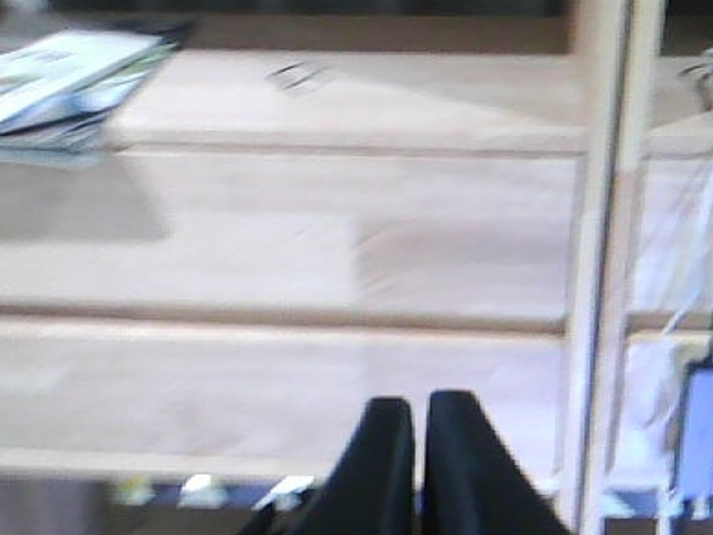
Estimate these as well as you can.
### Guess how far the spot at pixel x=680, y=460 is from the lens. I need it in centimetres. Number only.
71.2

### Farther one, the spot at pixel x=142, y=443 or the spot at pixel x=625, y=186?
spot at pixel x=142, y=443

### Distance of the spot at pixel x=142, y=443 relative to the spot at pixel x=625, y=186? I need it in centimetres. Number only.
46.3

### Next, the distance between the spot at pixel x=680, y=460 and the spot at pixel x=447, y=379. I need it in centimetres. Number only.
19.5

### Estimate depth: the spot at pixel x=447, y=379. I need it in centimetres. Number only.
72.7

